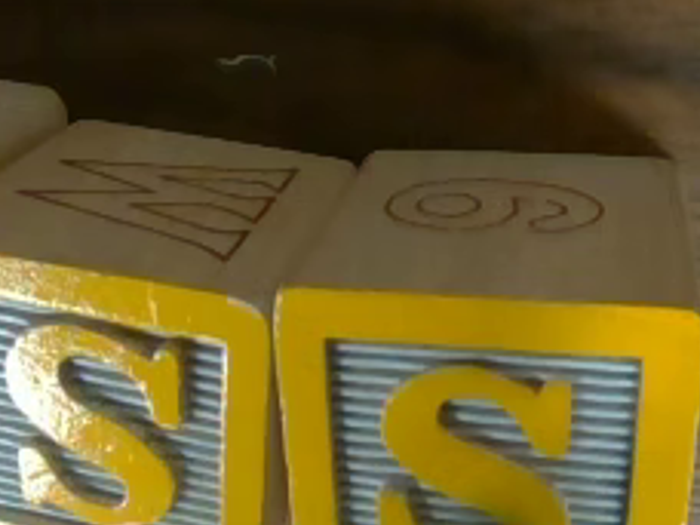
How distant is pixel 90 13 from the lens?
97 mm

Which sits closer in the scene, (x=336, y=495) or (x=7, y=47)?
(x=336, y=495)

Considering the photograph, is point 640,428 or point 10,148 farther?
point 10,148

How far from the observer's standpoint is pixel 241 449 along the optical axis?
0.077 meters

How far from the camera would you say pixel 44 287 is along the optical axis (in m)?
0.075

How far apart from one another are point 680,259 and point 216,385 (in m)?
0.035

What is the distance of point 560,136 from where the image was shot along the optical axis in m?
0.091

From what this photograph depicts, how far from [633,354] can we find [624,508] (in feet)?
0.042

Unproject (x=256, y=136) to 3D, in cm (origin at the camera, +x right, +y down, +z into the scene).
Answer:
(-0.9, -1.2, 9.8)

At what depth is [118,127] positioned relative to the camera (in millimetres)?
97

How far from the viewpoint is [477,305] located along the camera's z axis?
68mm

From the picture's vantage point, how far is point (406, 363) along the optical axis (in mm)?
70

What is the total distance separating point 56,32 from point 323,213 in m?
0.035

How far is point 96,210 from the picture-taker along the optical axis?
0.270 feet

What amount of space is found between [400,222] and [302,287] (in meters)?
0.013

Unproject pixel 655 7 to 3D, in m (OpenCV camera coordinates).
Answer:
(0.026, -0.022, 0.085)

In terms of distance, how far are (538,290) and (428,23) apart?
32 mm

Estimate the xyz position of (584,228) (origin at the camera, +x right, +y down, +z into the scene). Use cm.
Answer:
(1.8, -0.3, 7.6)

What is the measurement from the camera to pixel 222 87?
0.097m
